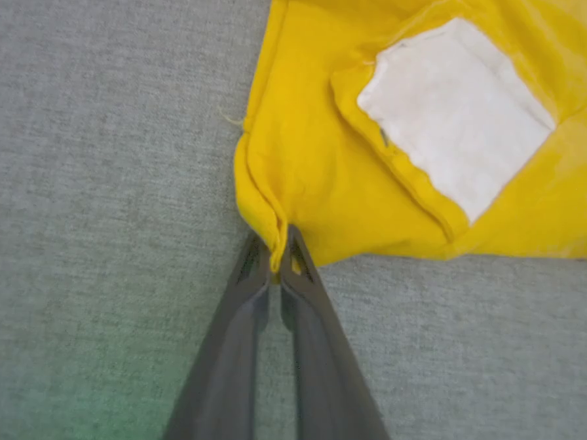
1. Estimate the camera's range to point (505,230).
About 107 mm
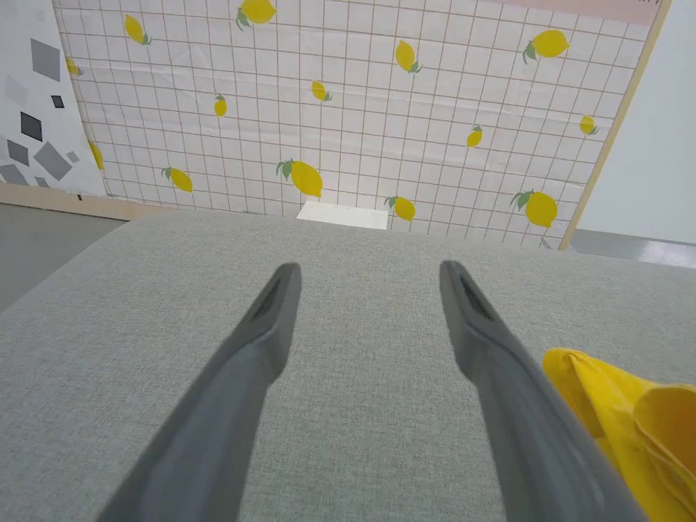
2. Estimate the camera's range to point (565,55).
About 677 mm
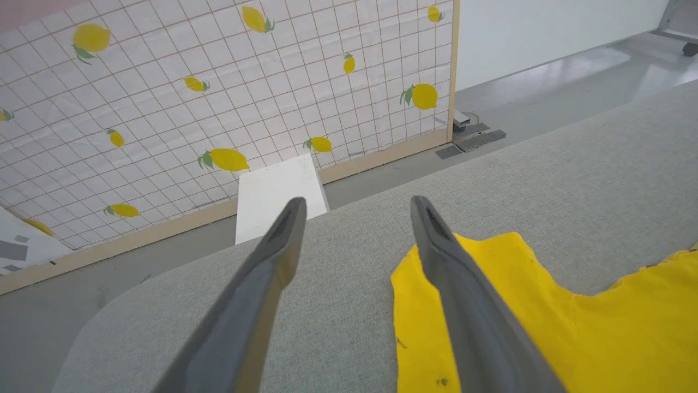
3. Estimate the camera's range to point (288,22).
About 577 mm
